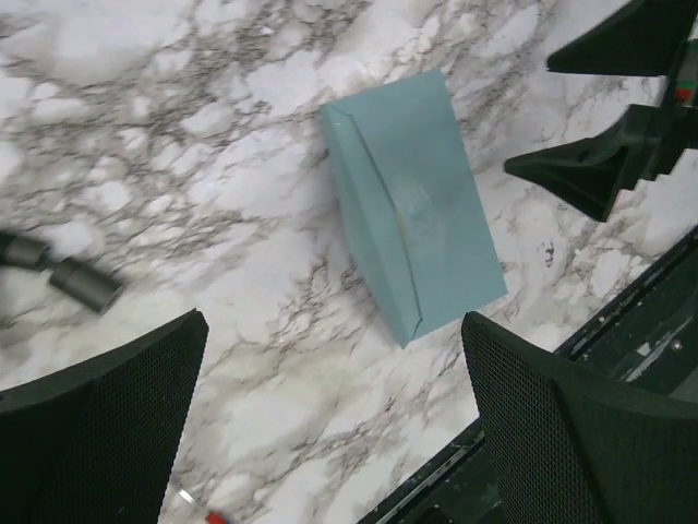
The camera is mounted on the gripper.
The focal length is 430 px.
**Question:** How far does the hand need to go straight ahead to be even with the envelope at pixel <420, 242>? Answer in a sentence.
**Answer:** Along where the gripper points, the separation between its tips and the envelope at pixel <420, 242> is 184 millimetres.

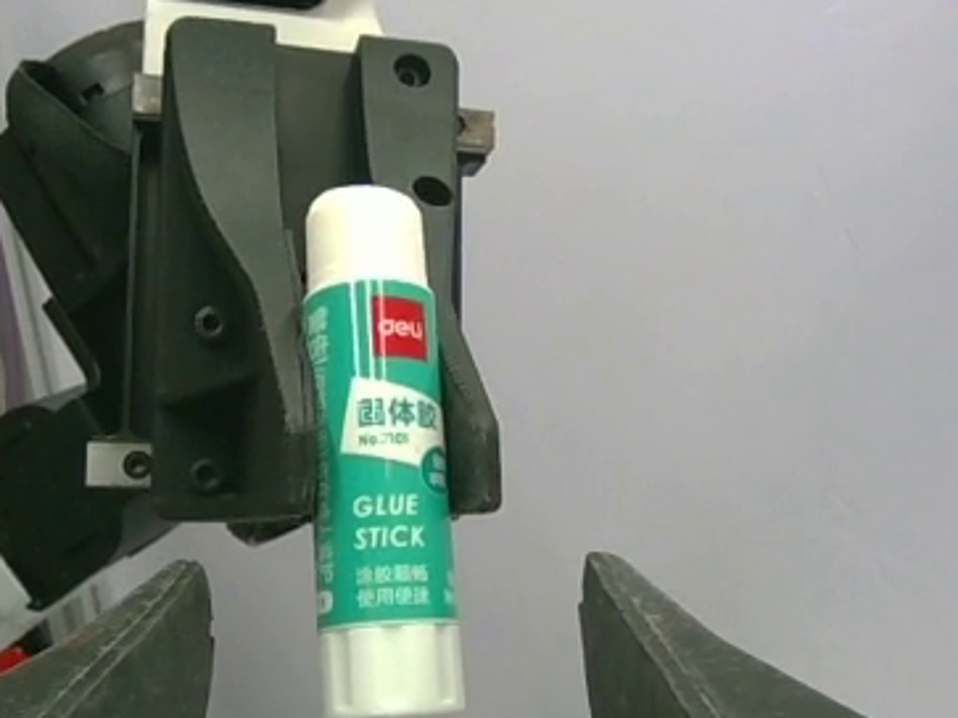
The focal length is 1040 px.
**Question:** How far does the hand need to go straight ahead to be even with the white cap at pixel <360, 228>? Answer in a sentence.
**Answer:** Along where the gripper points, the separation between its tips and the white cap at pixel <360, 228> is 38 millimetres.

